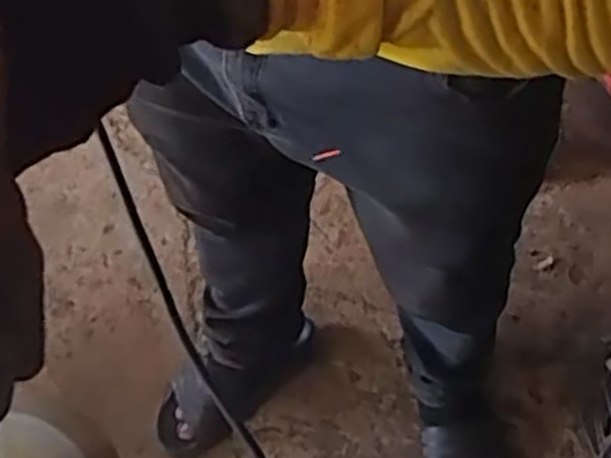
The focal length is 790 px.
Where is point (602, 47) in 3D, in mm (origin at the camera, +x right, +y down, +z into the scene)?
(107, -65, 268)

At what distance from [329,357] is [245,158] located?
57.1 cm

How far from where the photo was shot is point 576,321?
3.661 ft

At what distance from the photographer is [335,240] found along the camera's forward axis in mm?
1261

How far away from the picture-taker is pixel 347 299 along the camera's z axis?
47.78 inches

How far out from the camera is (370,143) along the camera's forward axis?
0.515 metres

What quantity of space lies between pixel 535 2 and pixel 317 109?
248 mm

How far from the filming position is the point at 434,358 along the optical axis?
3.099 feet

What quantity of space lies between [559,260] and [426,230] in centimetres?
66.2

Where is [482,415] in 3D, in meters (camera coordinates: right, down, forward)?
(0.235, 0.247, 1.037)

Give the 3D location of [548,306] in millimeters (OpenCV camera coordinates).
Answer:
(362, 117, 1145)

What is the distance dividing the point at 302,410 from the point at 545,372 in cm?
34.5

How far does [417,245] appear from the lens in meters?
0.599

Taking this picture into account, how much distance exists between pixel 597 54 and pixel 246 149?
40.6cm

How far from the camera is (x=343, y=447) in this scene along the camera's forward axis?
3.608ft

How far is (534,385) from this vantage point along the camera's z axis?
1098 millimetres

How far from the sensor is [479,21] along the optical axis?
0.265 meters
